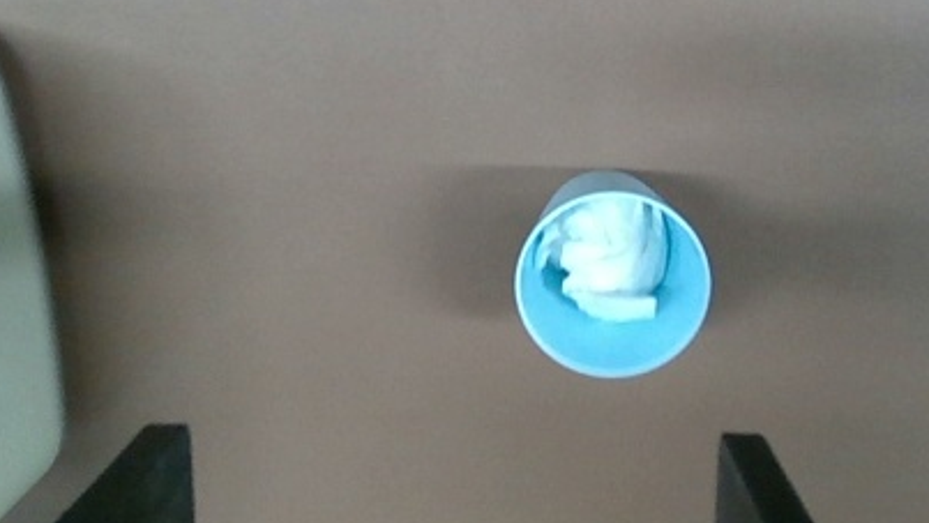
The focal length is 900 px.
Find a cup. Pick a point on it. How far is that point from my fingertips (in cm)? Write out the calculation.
Where the fingertips would meet: at (455, 481), depth ~ 16.4 cm
Cup: at (605, 351), depth ~ 37.7 cm
Forward = object depth - fingertip depth = 37.7 - 16.4 = 21.3 cm
Right of the fingertips ~ 5.0 cm
Down from the fingertips ~ 2.5 cm
Straight-line distance = sqrt(forward**2 + right**2 + down**2) = sqrt(21.3**2 + 5.0**2 + 2.5**2) = 22.0 cm
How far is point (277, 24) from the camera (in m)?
0.42
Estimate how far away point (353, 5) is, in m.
0.42
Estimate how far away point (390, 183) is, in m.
0.43
